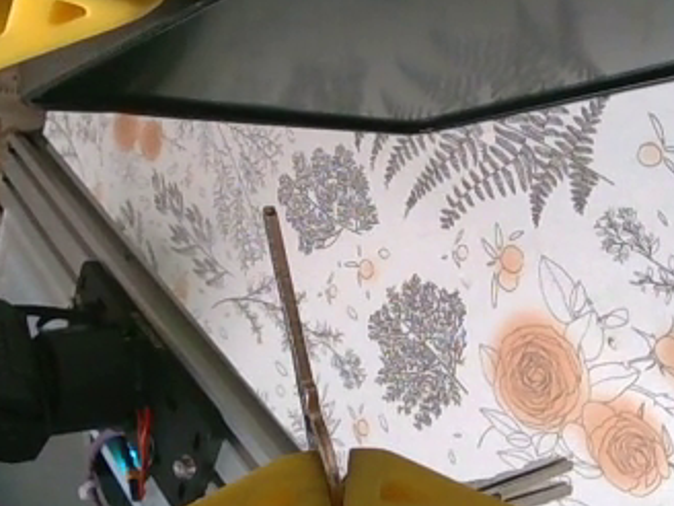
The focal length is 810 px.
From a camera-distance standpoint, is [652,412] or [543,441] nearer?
[652,412]

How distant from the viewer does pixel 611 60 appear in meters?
0.23

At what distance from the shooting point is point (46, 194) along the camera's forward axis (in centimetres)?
66.5

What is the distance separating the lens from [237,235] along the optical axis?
0.45 metres

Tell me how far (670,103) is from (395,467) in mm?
213

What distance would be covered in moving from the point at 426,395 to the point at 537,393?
5.6 centimetres

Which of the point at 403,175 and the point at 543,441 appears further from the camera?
the point at 403,175

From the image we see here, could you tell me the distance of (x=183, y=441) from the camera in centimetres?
47.7

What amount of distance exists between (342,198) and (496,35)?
19.5 cm

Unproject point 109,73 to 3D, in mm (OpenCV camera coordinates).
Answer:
(-54, -43, 188)

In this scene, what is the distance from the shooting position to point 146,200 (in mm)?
533

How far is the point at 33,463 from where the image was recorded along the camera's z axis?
67.8 centimetres

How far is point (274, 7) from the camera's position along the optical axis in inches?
6.01

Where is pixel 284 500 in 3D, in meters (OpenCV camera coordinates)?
(-0.005, 0.024, 0.081)

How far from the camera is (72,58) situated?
7.15 inches

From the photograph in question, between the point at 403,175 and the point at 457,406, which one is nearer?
the point at 457,406

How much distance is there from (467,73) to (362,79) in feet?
0.10
